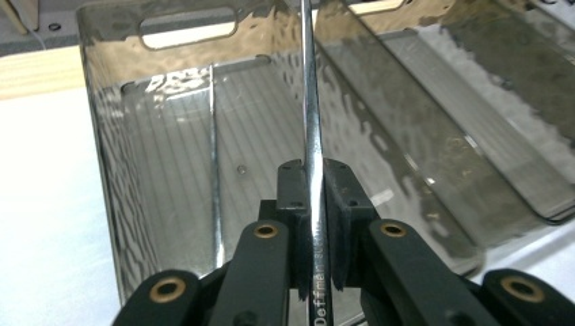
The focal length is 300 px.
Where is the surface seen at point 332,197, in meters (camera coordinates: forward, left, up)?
(0.086, -0.013, -0.010)

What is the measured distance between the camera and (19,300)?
0.560 ft

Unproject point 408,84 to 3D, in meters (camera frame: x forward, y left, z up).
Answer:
(0.208, -0.086, 0.055)

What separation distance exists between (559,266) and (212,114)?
301 mm

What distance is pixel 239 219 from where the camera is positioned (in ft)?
0.70

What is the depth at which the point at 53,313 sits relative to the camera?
16.9 cm

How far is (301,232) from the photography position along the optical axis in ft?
0.26

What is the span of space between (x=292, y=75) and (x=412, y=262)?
0.24 m

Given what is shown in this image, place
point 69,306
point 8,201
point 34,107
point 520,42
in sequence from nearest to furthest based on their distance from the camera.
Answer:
point 69,306 → point 8,201 → point 34,107 → point 520,42

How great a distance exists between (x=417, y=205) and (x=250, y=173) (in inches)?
4.88

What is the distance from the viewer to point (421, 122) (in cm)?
20.8

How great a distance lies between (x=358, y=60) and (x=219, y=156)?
0.473 feet

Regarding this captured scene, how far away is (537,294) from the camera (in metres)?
0.05

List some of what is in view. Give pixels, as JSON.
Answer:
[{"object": "thin steel chopstick", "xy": [312, 116]}]

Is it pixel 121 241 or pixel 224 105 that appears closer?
pixel 121 241

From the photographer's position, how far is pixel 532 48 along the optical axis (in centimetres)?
26.0

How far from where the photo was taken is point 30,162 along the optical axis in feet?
0.72

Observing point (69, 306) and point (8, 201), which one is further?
point (8, 201)
